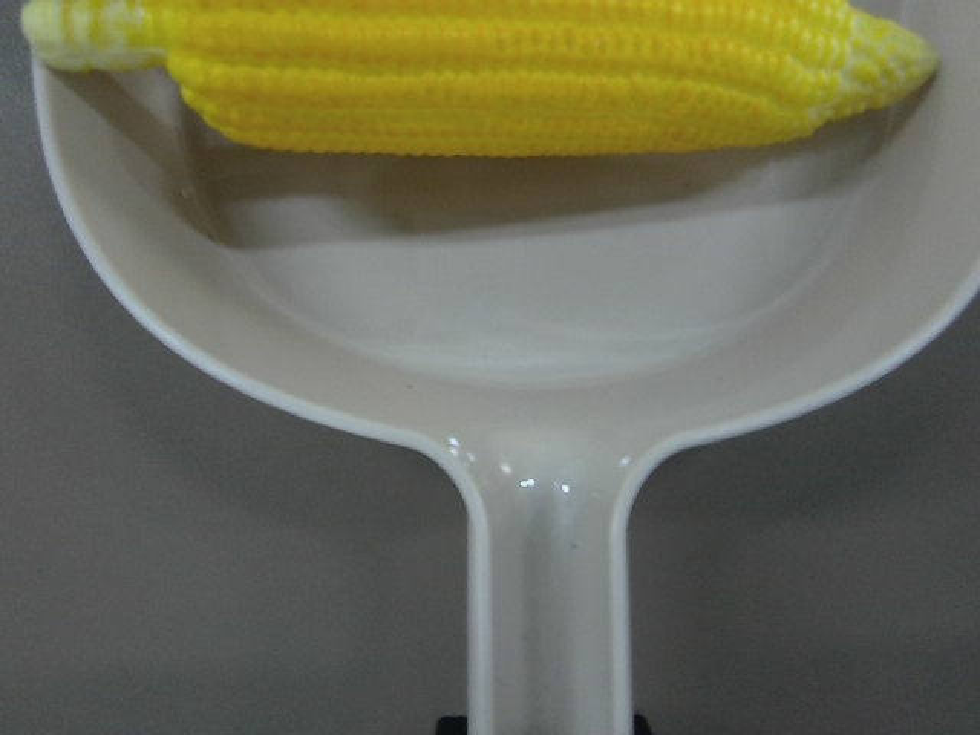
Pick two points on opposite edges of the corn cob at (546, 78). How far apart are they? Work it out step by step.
Real size ≈ 17.5 cm
Edges: (173, 78), (927, 78)
Size in pixels = 927 − 173 = 754 px
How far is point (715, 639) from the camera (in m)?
0.21
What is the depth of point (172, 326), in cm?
13.7
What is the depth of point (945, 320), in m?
0.14
